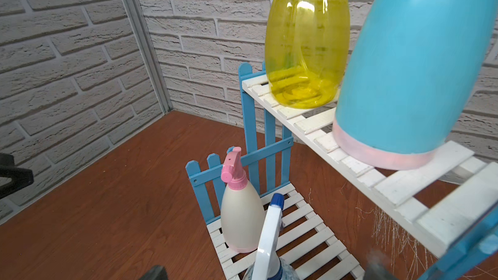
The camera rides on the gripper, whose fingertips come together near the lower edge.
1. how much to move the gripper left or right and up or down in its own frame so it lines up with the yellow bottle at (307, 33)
right: 0.035 meters, up: 0.099 meters
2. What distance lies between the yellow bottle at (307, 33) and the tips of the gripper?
around 0.186 meters
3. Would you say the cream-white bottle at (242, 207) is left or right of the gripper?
left
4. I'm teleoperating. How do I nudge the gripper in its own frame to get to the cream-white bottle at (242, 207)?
left: 0.044 meters, down: 0.131 meters, forward: 0.209 meters
